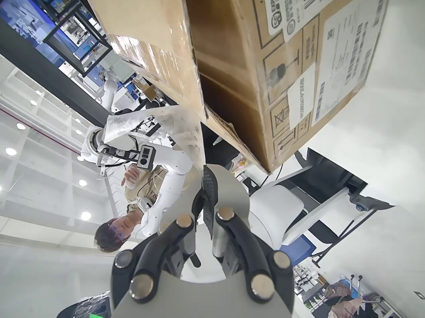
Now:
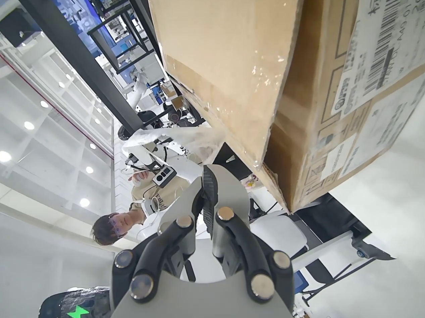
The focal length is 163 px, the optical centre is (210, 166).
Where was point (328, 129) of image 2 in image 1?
[274, 57]
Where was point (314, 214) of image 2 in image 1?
[308, 178]
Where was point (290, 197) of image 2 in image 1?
[264, 155]
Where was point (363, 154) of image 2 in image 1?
[333, 93]
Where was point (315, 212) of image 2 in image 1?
[308, 176]
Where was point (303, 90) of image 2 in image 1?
[223, 6]
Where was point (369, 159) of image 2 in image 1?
[342, 99]
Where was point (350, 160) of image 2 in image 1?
[319, 101]
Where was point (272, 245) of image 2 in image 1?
[270, 215]
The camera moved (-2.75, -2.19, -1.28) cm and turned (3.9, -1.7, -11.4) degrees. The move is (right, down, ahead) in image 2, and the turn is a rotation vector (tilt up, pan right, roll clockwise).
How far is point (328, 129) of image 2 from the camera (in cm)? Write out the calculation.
Same point in image 1: (274, 57)
Lens distortion: too large to triangulate
Estimated depth ≈ 10.1 cm
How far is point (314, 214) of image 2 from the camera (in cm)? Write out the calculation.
Same point in image 1: (308, 178)
Lens distortion: small
Corrected for the turn = (308, 178) rotated by (-3.9, 1.7, 11.4) degrees = (310, 210)
Parallax in x = 310 − 314 = -4 px, too small to triangulate
Estimated depth ≈ 73.4 cm
